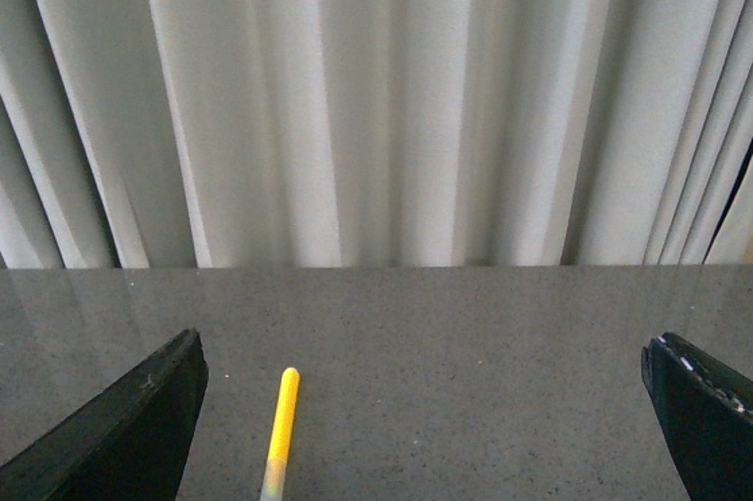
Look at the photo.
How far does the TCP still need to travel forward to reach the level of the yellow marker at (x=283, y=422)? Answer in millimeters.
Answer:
229
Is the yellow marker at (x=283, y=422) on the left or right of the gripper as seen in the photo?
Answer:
left
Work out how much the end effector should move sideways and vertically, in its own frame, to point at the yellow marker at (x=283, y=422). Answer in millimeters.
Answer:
left 83 and down 295
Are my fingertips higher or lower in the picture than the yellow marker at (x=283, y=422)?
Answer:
higher
